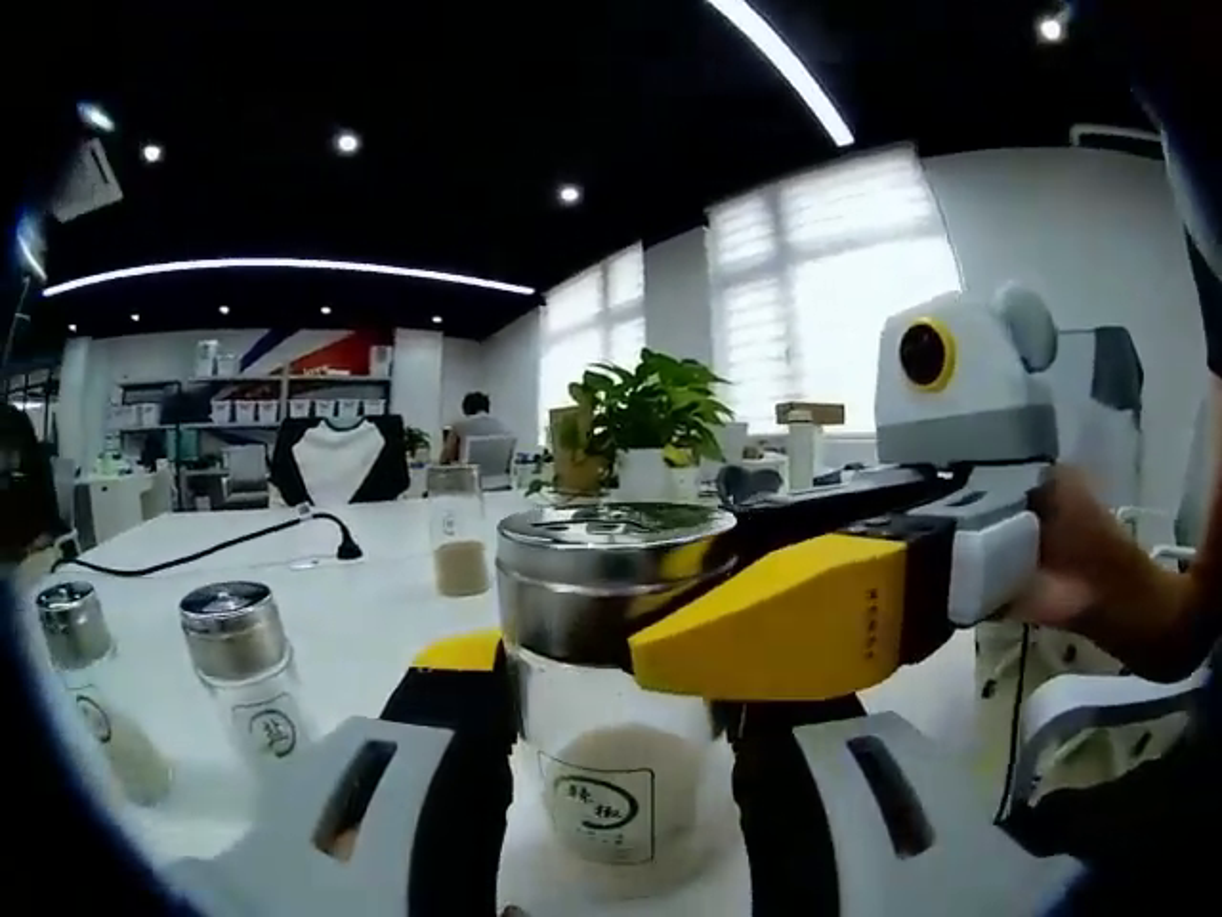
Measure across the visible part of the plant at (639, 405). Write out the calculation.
Real size ≈ 38.6 cm
Endpoints: (576, 401), (731, 411)
Size in pixels = sqrt((731 - 576)^2 + (411 - 401)^2) = 155 px
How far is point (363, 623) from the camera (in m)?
0.253
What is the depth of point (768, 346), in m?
2.373
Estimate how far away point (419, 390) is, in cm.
467.4
